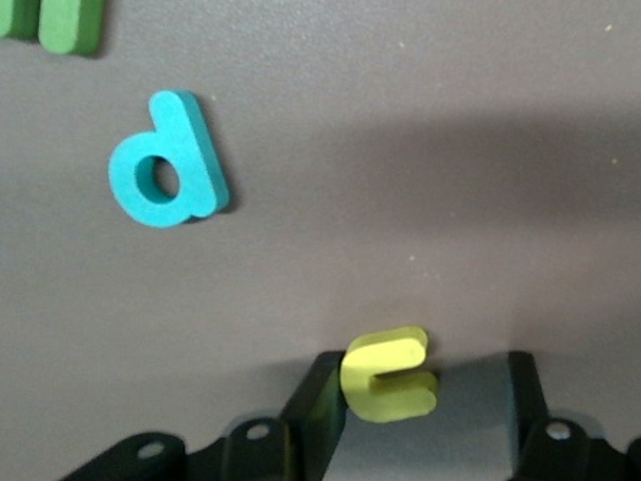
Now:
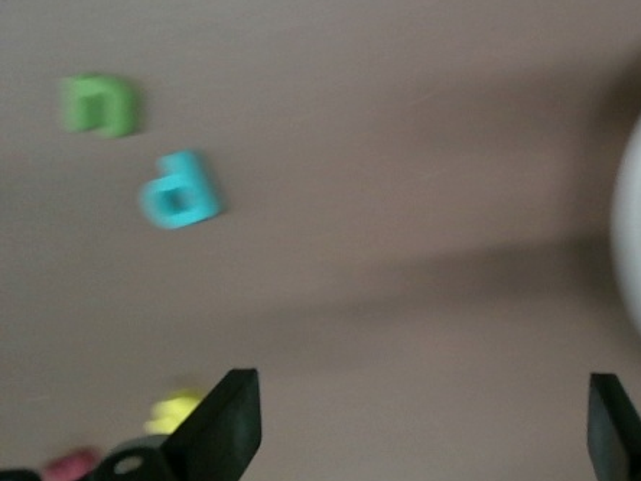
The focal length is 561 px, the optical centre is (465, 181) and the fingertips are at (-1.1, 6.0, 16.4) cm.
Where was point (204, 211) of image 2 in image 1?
[201, 203]
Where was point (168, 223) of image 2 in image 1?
[150, 217]
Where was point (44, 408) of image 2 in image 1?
out of view
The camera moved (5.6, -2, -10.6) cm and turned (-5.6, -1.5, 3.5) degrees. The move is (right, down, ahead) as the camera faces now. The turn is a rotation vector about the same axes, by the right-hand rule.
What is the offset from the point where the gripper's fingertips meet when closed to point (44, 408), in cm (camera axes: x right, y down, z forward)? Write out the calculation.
Match in image 1: out of view, so can't triangulate
Estimated depth ~ 28.4 cm
Right of the camera ~ -21.6 cm
Down from the camera ~ 11.6 cm
Offset = (right, down, depth) - fingertips = (-21.6, 11.6, 28.4) - (-1.1, 6.0, 16.4) = (-20.5, 5.6, 12.0) cm
Would the fingertips close on that exact spot? no
